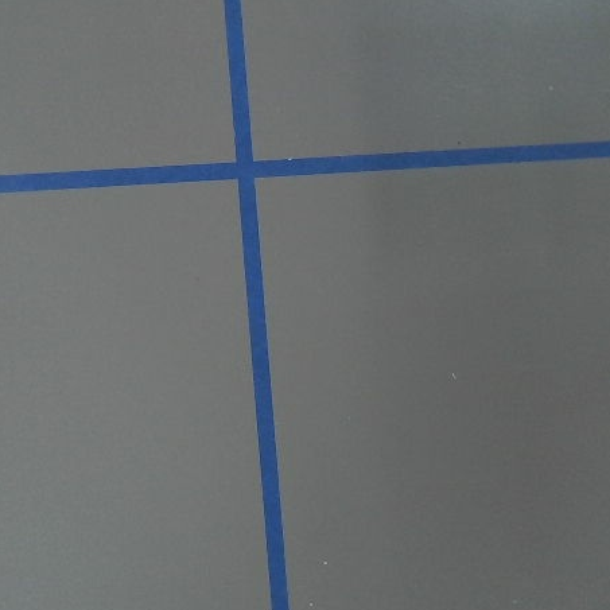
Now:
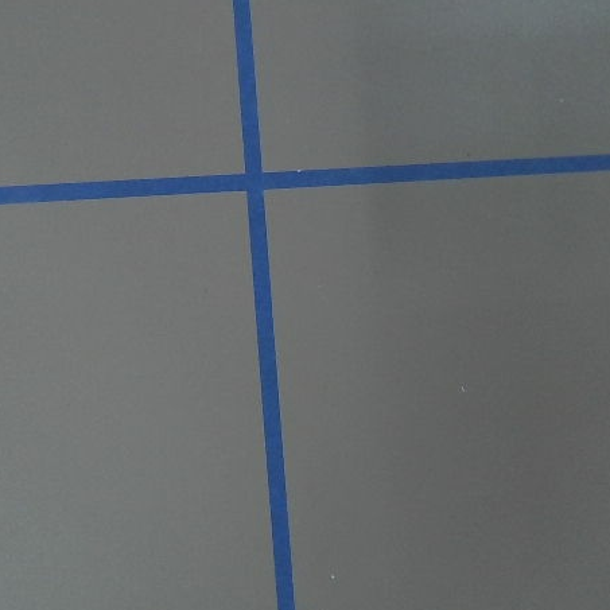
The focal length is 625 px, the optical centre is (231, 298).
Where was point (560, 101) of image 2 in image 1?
[550, 89]
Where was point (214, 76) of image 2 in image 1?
[205, 65]
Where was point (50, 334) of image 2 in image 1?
[42, 323]
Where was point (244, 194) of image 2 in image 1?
[235, 182]
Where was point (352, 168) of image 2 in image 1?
[342, 157]
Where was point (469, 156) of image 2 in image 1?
[459, 144]
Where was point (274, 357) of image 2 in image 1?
[265, 345]
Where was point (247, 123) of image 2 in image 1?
[237, 111]
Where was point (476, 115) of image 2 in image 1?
[466, 103]
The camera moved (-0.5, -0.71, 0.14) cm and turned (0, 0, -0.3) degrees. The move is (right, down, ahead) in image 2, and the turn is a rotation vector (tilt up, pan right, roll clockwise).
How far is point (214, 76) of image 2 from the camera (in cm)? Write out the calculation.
In image 1: (205, 65)
Lens distortion: small
With the camera's turn undone = (205, 65) rotated by (0, 0, 0.3) degrees = (206, 65)
Shift in y = 65 − 76 = -11 px
Pixels from centre = 65 − 298 = -233 px
Depth = (focal length × move down − pixels from centre × move ahead) / shift = (625 × (-0.71) − (-233) × 0.14) / (-11) = (-443.75 − (-32.62)) / (-11) = -411.13 / (-11) = 37.4 cm
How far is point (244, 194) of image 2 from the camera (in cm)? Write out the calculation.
In image 1: (235, 182)
Lens distortion: small
With the camera's turn undone = (235, 182) rotated by (0, 0, 0.3) degrees = (236, 182)
Shift in y = 182 − 194 = -12 px
Pixels from centre = 182 − 298 = -116 px
Depth = (focal length × move down − pixels from centre × move ahead) / shift = (625 × (-0.71) − (-116) × 0.14) / (-12) = (-443.75 − (-16.24)) / (-12) = -427.51 / (-12) = 35.6 cm
